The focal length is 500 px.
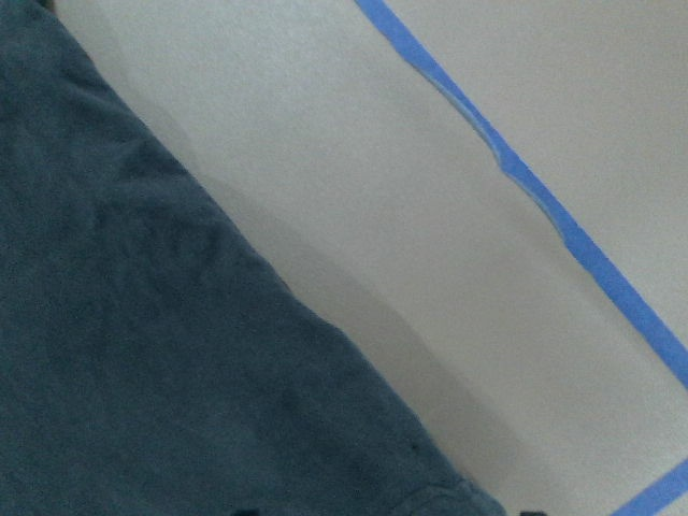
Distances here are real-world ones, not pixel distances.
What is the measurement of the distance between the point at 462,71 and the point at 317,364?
0.139m

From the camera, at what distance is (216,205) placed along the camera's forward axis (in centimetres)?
21.8

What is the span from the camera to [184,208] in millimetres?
215

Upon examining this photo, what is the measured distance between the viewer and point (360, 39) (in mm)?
220

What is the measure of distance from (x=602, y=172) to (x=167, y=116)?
19.3cm

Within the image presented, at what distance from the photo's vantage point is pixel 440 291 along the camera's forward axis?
212 mm

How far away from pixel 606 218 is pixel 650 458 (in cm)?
9.8

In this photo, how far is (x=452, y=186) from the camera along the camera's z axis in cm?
21.3

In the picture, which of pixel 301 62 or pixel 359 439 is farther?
pixel 301 62

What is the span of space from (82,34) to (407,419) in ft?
0.759

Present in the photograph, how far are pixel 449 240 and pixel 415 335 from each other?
4.3 centimetres

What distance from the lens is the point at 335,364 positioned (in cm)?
20.1

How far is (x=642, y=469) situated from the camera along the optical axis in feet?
0.654

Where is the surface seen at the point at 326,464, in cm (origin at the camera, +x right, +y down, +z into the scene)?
(-0.8, 8.4, 20.1)

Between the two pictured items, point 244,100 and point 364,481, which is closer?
point 364,481

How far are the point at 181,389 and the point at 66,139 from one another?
12.4cm

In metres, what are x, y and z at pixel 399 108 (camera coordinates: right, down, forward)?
(0.024, -0.065, 0.217)

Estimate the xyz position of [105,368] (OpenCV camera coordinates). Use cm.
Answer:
(-10.5, 4.9, 21.7)

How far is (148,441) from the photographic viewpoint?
21.3 centimetres

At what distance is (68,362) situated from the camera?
22.0 centimetres
